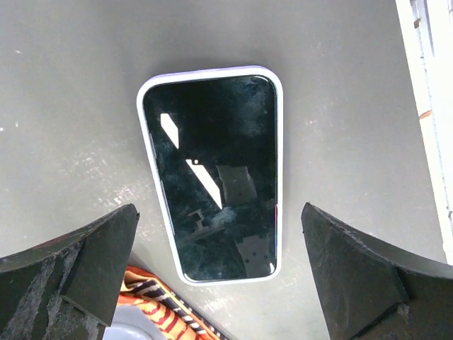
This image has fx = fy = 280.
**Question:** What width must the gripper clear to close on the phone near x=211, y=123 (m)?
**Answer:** 0.077 m

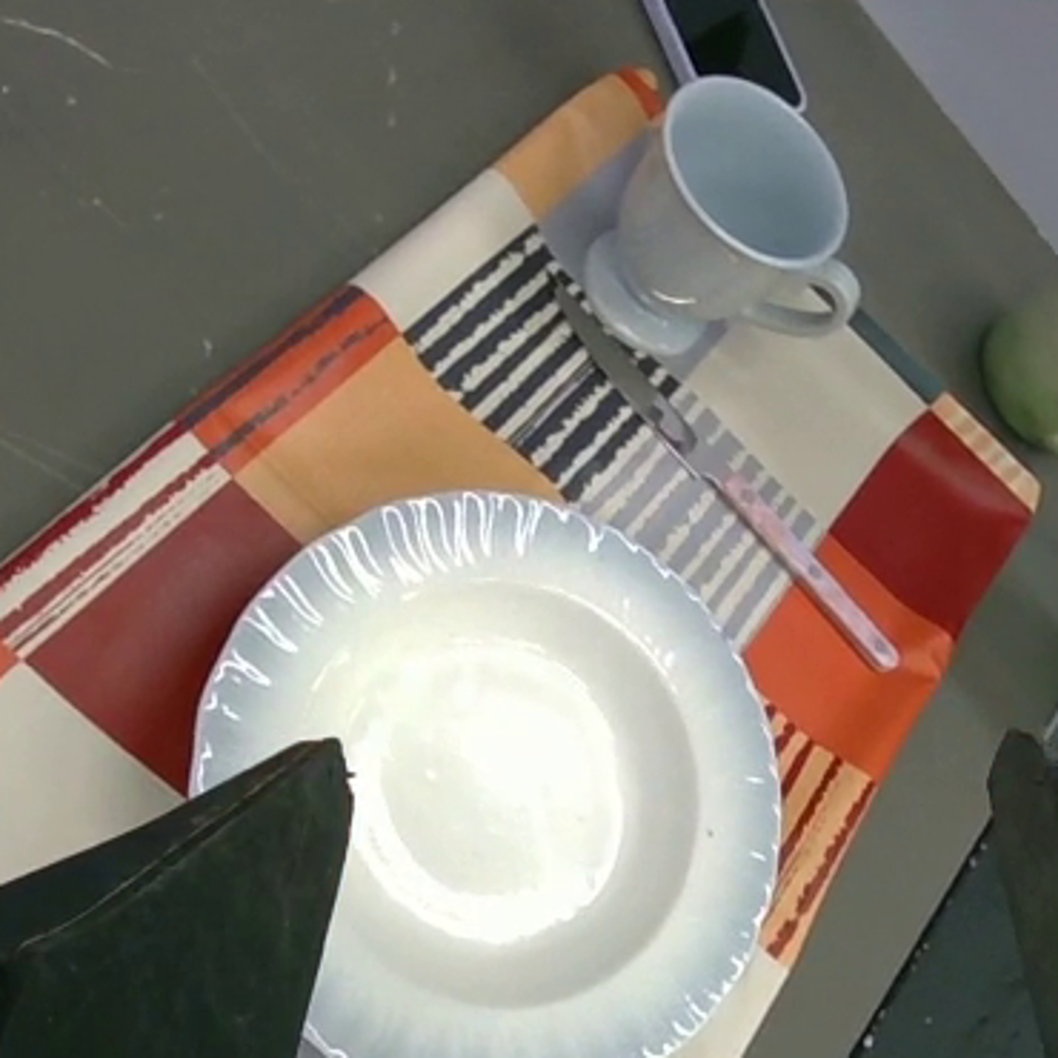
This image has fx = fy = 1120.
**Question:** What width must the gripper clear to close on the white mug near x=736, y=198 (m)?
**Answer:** 0.093 m

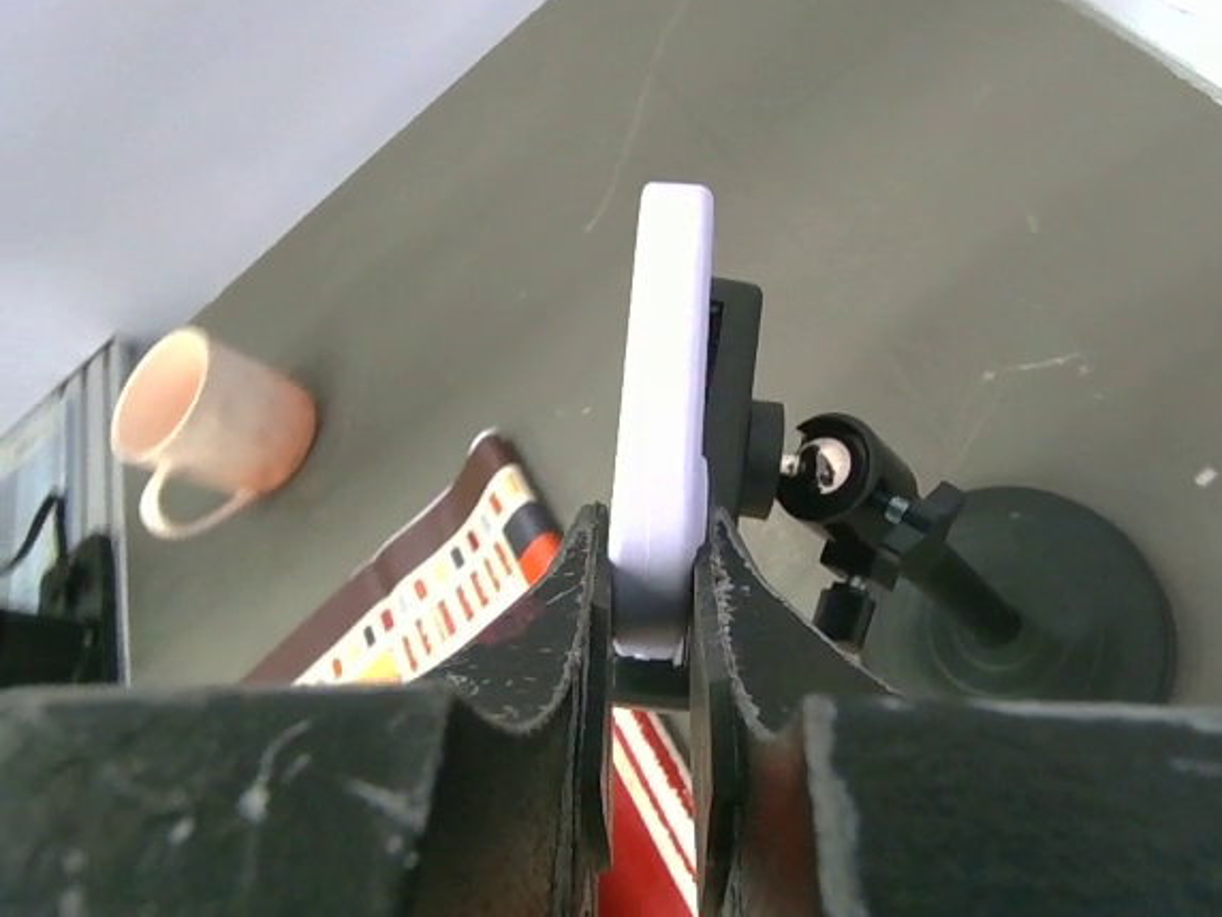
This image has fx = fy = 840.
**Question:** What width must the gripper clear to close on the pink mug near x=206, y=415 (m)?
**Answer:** 0.112 m

